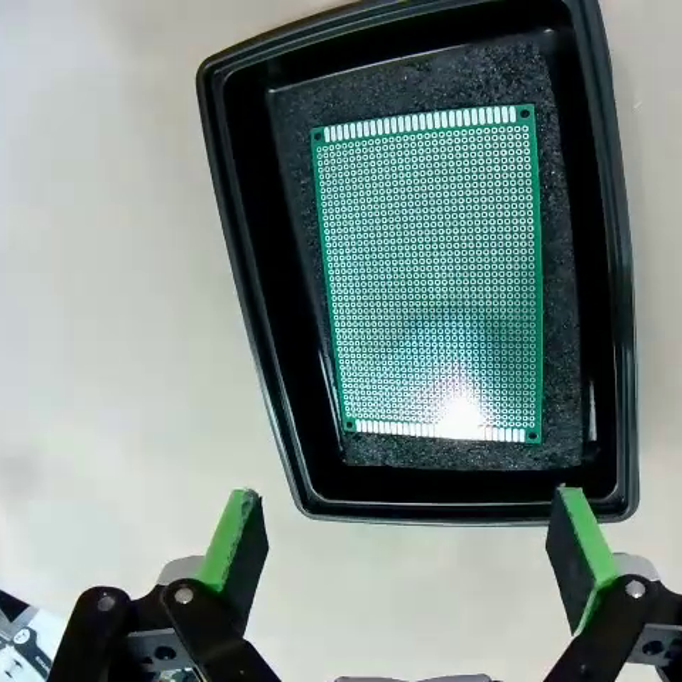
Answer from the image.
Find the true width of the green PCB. That'd be about 3.1 inches.
